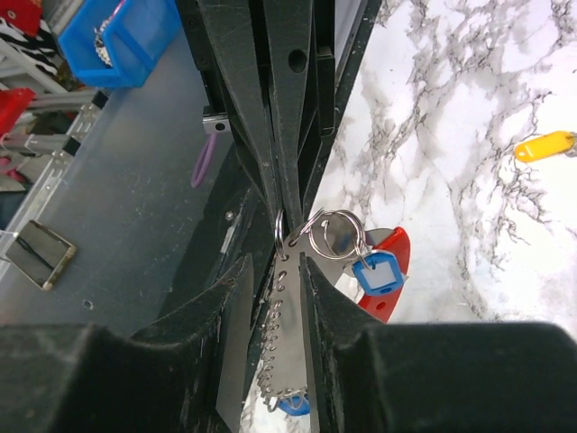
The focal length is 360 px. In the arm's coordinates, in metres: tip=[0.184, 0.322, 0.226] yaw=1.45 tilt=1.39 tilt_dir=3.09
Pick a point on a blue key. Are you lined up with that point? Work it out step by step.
Blue key: pixel (381, 279)
Where the gripper would land, going straight down: (289, 276)
Gap right in the image ≈ 0.037 m
Gap up in the image ≈ 0.003 m
Image right, in the arm's axes = (cos(yaw), sin(yaw)) = (cos(1.45), sin(1.45)) = (0.121, 0.993)
Image up, in the arm's axes = (-sin(yaw), cos(yaw)) = (-0.993, 0.121)
Move = gap right * image right + gap up * image up = 0.037 * (0.121, 0.993) + 0.003 * (-0.993, 0.121) = (0.001, 0.037) m
Goal = tip + move = (0.184, 0.322) + (0.001, 0.037) = (0.185, 0.359) m
Length of the move = sqrt(0.001^2 + 0.037^2) = 0.037 m
Lined up (within 0.02 m)? 0.037 >= 0.02, so no
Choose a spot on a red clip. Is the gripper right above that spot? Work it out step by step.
Red clip: pixel (380, 307)
Where the gripper would land, going straight down: (289, 276)
Gap right in the image ≈ 0.031 m
Gap up in the image ≈ -0.005 m
Image right, in the arm's axes = (cos(yaw), sin(yaw)) = (cos(1.45), sin(1.45)) = (0.121, 0.993)
Image up, in the arm's axes = (-sin(yaw), cos(yaw)) = (-0.993, 0.121)
Move = gap right * image right + gap up * image up = 0.031 * (0.121, 0.993) + (-0.005) * (-0.993, 0.121) = (0.009, 0.030) m
Goal = tip + move = (0.184, 0.322) + (0.009, 0.030) = (0.193, 0.352) m
Length of the move = sqrt(0.009^2 + 0.030^2) = 0.031 m
Lined up (within 0.02 m)? 0.031 >= 0.02, so no
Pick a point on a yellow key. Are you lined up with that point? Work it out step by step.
Yellow key: pixel (550, 144)
Where the gripper would land, going straight down: (289, 276)
Gap right in the image ≈ 0.190 m
Gap up in the image ≈ 0.165 m
Image right, in the arm's axes = (cos(yaw), sin(yaw)) = (cos(1.45), sin(1.45)) = (0.121, 0.993)
Image up, in the arm's axes = (-sin(yaw), cos(yaw)) = (-0.993, 0.121)
Move = gap right * image right + gap up * image up = 0.190 * (0.121, 0.993) + 0.165 * (-0.993, 0.121) = (-0.141, 0.209) m
Goal = tip + move = (0.184, 0.322) + (-0.141, 0.209) = (0.043, 0.531) m
Length of the move = sqrt((-0.141)^2 + 0.209^2) = 0.252 m
Lined up (within 0.02 m)? 0.252 >= 0.02, so no
